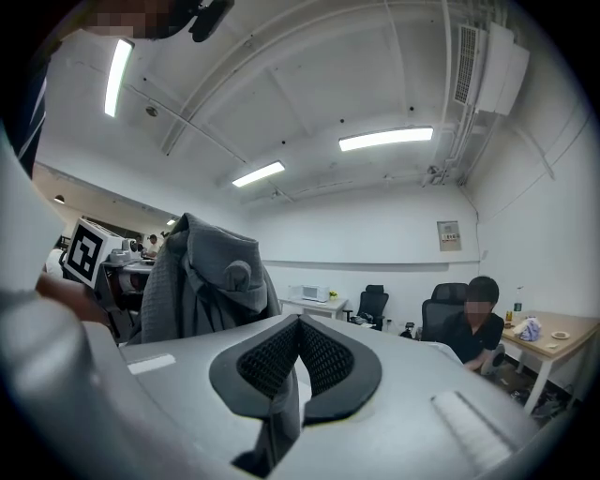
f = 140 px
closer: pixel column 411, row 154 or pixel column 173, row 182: pixel column 411, row 154
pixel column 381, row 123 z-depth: 1.6 m
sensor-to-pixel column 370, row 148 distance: 2.0 m
